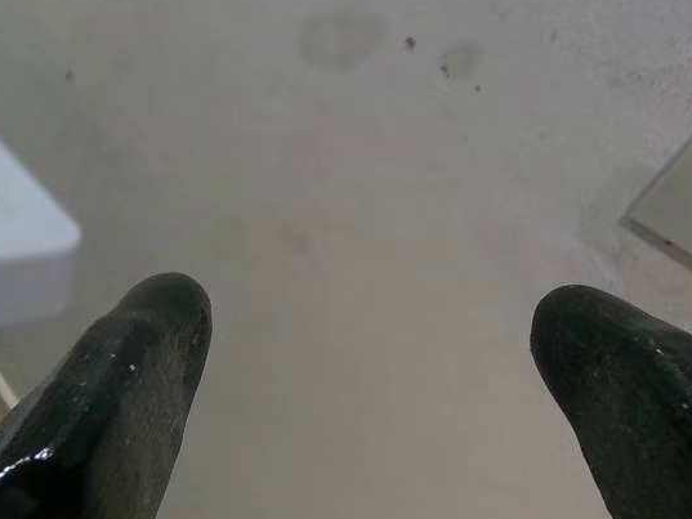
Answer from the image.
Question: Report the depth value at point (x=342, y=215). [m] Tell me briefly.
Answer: Close to 0.424 m.

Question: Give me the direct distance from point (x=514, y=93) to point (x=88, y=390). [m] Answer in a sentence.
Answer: It comes to 0.325 m.

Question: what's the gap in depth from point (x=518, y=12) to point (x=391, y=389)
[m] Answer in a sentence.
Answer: It's 0.106 m farther away.

